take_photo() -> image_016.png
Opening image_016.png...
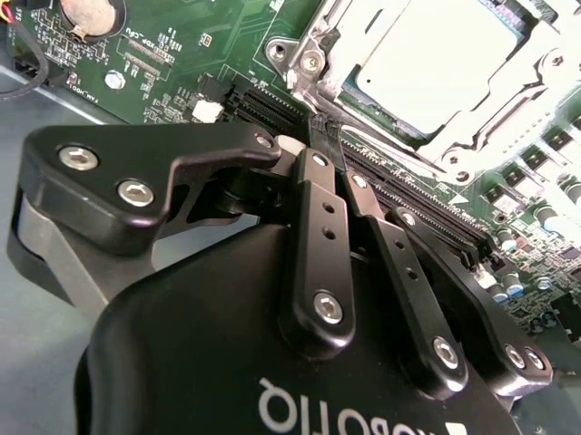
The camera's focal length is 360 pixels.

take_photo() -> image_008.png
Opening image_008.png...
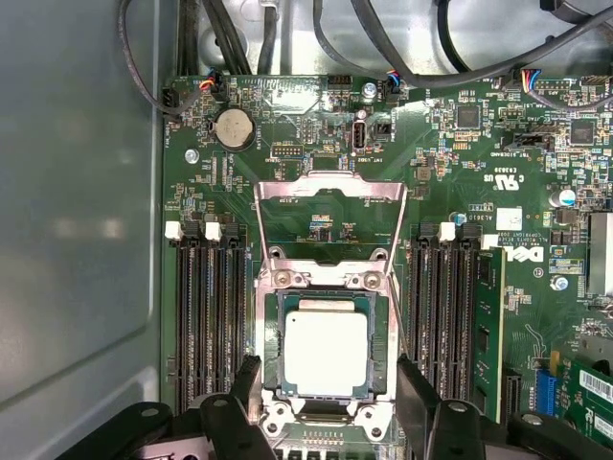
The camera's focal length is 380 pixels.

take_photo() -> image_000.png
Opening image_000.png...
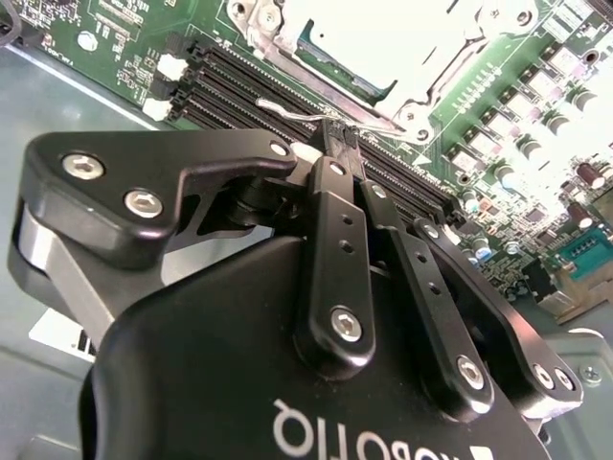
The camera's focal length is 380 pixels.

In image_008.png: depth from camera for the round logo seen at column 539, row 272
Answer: 19.9 centimeters.
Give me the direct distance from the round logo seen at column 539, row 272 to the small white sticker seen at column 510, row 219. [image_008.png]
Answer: 3.2 centimeters.
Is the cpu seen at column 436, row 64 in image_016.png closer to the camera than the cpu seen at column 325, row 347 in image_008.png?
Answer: Yes.
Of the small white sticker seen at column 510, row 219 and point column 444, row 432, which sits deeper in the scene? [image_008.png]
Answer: The small white sticker seen at column 510, row 219.
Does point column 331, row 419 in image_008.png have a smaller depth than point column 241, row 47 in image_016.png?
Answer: No.
